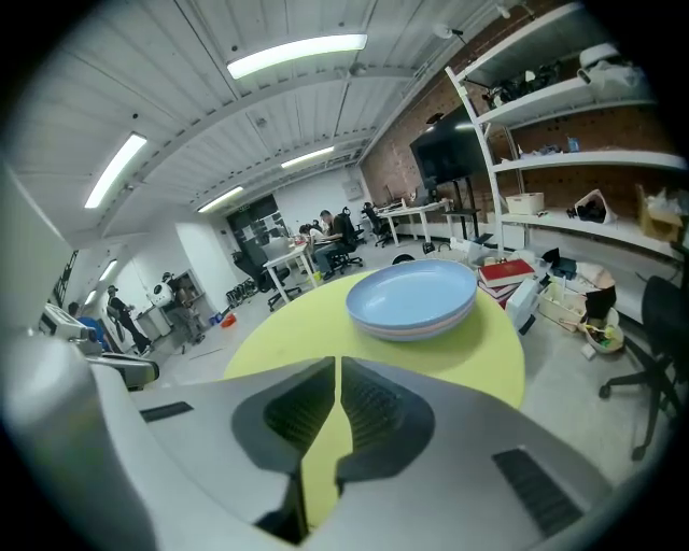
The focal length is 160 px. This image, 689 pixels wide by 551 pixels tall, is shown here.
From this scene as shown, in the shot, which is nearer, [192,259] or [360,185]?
[192,259]

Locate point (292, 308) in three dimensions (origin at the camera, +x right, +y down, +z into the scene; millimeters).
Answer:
(-155, 90, 501)

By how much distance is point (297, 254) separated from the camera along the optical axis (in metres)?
2.09

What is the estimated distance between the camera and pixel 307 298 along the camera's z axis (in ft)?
1.74

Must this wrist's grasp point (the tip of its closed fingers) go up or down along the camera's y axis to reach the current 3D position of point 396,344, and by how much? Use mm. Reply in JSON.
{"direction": "down", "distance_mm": 50}

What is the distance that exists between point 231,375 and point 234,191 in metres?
4.05

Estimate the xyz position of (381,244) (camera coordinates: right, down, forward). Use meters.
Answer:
(1.034, -0.893, 4.013)

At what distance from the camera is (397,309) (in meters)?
0.31

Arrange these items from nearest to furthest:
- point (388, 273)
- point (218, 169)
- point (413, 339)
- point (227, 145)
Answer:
point (413, 339) → point (388, 273) → point (227, 145) → point (218, 169)

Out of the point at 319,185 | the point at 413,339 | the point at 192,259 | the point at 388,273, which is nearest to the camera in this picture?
the point at 413,339

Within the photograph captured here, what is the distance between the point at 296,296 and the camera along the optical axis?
2.70 meters

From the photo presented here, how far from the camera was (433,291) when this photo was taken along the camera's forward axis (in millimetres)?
311

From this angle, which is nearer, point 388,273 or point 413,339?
point 413,339

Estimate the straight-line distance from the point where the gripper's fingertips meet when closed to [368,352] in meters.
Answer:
0.16

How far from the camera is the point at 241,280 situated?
4577mm

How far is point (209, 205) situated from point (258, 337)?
4148 mm

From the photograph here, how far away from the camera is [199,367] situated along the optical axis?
1614 mm

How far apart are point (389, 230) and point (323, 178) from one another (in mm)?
2657

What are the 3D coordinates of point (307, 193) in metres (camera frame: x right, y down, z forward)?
(-1.010, -2.613, 4.500)

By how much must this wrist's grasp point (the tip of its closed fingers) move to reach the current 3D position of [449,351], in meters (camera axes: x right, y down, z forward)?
(0.156, 0.045, 0.083)

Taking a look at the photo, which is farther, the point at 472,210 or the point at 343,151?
the point at 343,151

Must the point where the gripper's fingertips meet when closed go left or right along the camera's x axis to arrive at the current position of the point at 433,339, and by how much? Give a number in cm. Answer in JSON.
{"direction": "right", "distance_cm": 14.6}

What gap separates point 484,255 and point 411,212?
1368 mm

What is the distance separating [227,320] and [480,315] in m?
3.37

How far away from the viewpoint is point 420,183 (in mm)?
2643

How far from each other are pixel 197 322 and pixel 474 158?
5131 mm

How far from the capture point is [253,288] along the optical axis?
13.985ft
